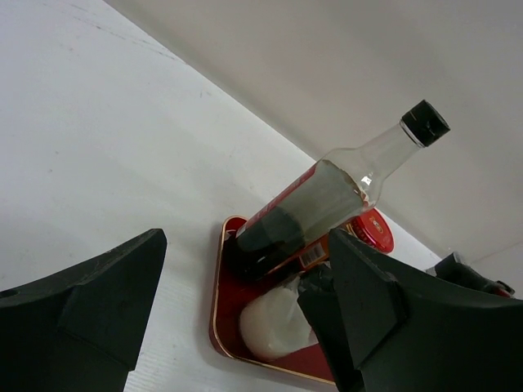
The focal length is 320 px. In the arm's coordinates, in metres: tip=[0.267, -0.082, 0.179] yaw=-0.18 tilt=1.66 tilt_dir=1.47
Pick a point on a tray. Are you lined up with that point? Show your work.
Tray: at (233, 294)
Going straight down, the gripper lands at: (110, 348)
Offset right in the picture ≈ 0.104 m
Offset up in the picture ≈ 0.081 m
Picture right, in the arm's axes = (cos(yaw), sin(yaw)) = (cos(-0.18), sin(-0.18)) = (0.984, -0.179)
Picture up, in the arm's axes = (-sin(yaw), cos(yaw)) = (0.179, 0.984)
Move = offset right · picture right + offset up · picture up = 0.104 · (0.984, -0.179) + 0.081 · (0.179, 0.984) = (0.117, 0.061) m
Target = tip + move = (0.267, -0.082) + (0.117, 0.061) = (0.384, -0.021) m
Distance to move = √(0.117² + 0.061²) = 0.132 m
Lined up (within 0.02 m)? 0.132 ≥ 0.02, so no
